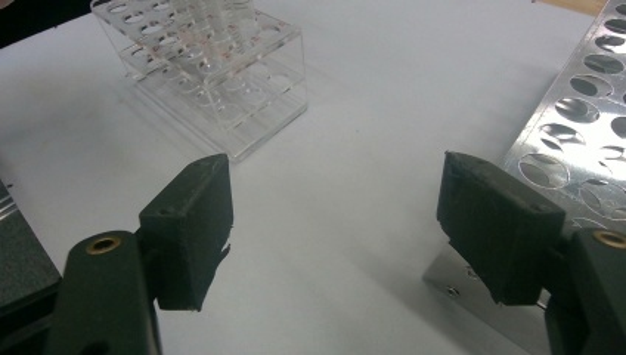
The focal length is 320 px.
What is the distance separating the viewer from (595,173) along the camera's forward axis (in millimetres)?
132

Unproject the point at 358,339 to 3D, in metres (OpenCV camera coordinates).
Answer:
(0.024, 0.085, 0.168)

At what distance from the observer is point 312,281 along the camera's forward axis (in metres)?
0.187

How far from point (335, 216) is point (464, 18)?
11.06 inches

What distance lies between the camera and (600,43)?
0.186m

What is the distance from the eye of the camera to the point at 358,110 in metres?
0.269

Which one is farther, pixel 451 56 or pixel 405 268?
pixel 451 56

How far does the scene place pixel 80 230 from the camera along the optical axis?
215 mm

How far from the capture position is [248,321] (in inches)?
6.92

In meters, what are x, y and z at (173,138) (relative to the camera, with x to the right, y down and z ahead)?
(-0.113, -0.032, 0.260)

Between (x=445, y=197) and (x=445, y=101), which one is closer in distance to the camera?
(x=445, y=197)

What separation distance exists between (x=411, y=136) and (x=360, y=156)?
0.144ft

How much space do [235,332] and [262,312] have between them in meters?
0.017

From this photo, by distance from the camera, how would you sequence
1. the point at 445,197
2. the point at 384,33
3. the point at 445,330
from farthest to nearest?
the point at 384,33 > the point at 445,330 > the point at 445,197

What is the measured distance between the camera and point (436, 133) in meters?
0.249

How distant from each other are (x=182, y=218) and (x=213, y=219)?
17mm

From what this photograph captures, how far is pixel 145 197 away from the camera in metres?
0.228
